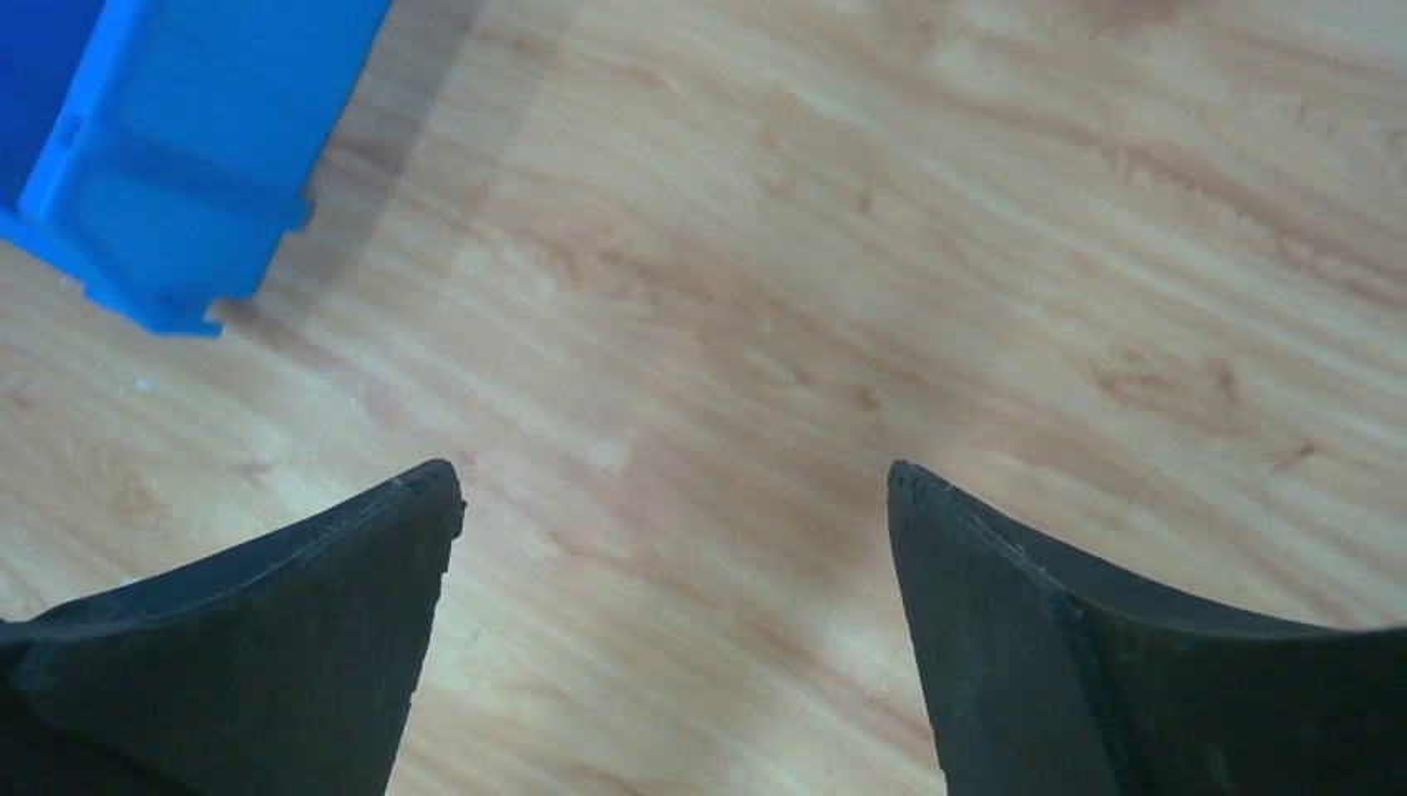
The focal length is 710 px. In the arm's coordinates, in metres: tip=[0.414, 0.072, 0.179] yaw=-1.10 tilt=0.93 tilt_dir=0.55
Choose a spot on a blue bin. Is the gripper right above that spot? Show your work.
Blue bin: pixel (173, 98)
Going straight down, the gripper lands at: (727, 454)
Error right in the picture ≈ -0.197 m
Error up in the picture ≈ 0.132 m
Picture right, in the arm's axes = (cos(yaw), sin(yaw)) = (cos(-1.10), sin(-1.10)) = (0.454, -0.891)
Picture up, in the arm's axes = (-sin(yaw), cos(yaw)) = (0.891, 0.454)
Move = error right × picture right + error up × picture up = -0.197 × (0.454, -0.891) + 0.132 × (0.891, 0.454) = (0.028, 0.235) m
Goal = tip + move = (0.414, 0.072) + (0.028, 0.235) = (0.442, 0.307) m
Distance to move = √(0.028² + 0.235²) = 0.237 m
Lined up (within 0.02 m)? 0.237 ≥ 0.02, so no
